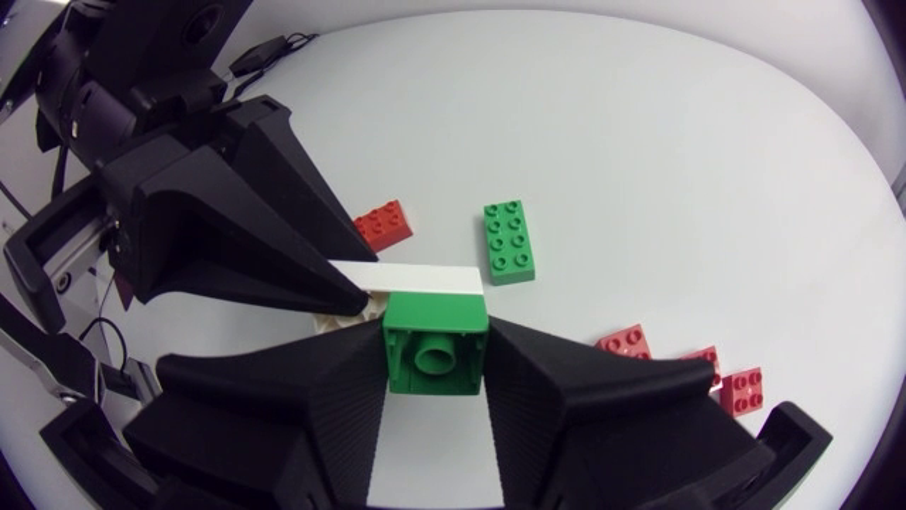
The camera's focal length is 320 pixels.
If the gripper traveled in a straight line from the camera to each object, which trip would be shorter, the green two-by-four brick @ (508,242) or the white brick @ (412,278)?
the white brick
Would a depth camera at this viewpoint give the white brick @ (412,278) a greater depth reading than the green two-by-four brick @ (508,242)?
no
